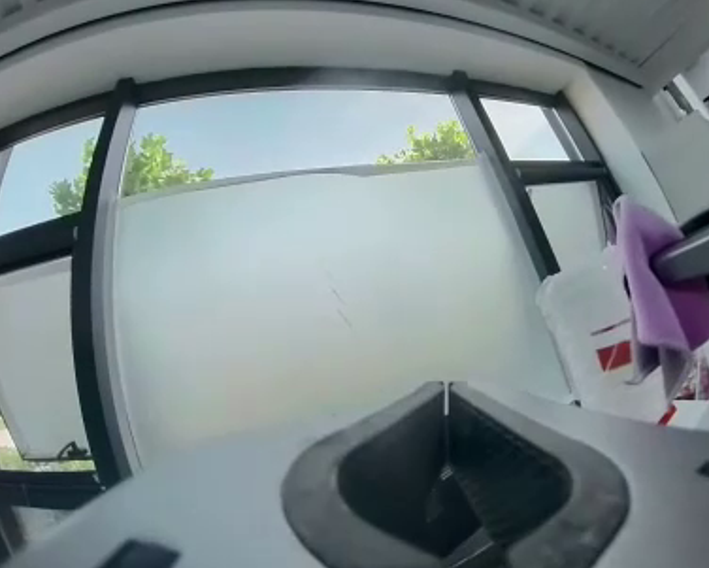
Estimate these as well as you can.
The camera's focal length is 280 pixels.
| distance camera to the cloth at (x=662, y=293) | 0.134 meters. |
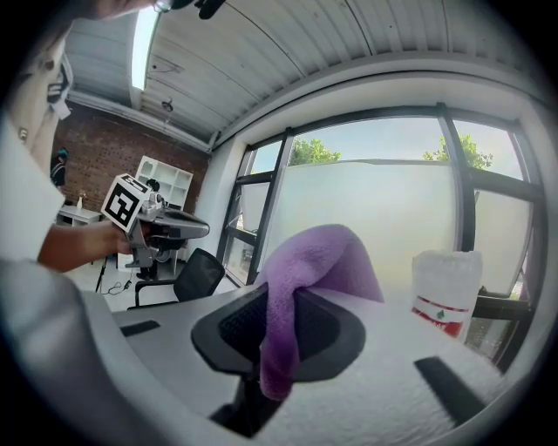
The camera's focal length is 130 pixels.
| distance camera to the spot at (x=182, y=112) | 1.714 meters. |
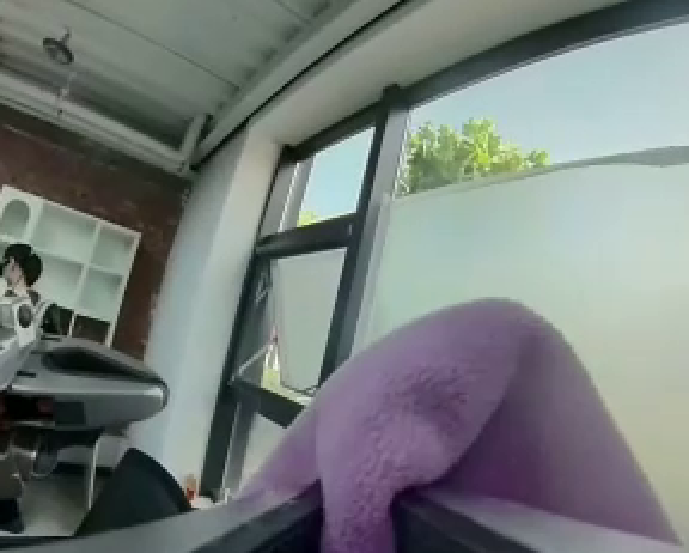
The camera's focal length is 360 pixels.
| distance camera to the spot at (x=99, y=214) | 2.560 meters. |
